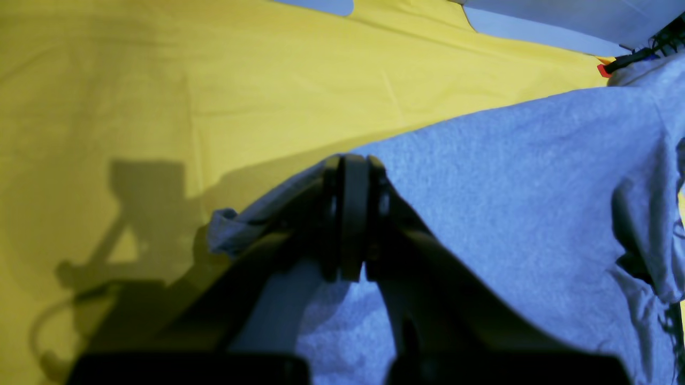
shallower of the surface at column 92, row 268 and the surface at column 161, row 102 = The surface at column 92, row 268.
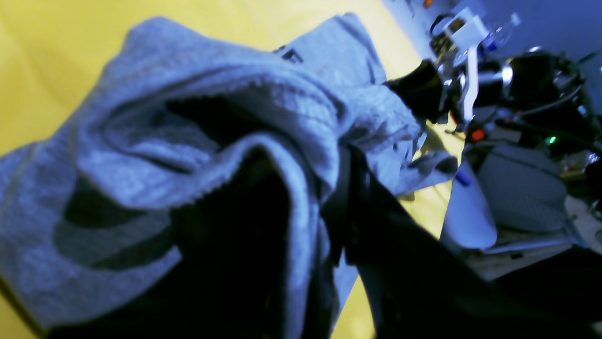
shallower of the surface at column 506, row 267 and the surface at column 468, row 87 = The surface at column 468, row 87.
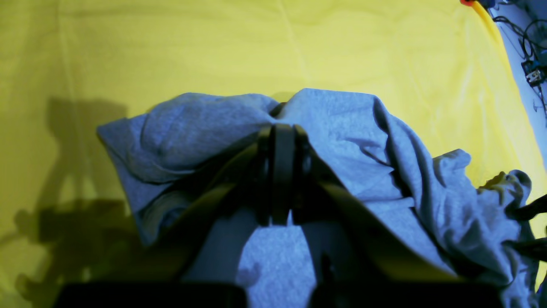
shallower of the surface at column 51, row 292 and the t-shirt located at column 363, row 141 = The surface at column 51, row 292.
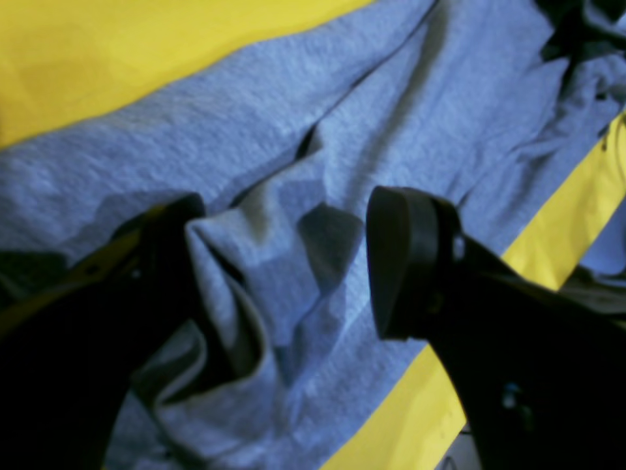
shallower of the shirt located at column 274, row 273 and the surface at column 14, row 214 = The surface at column 14, row 214.
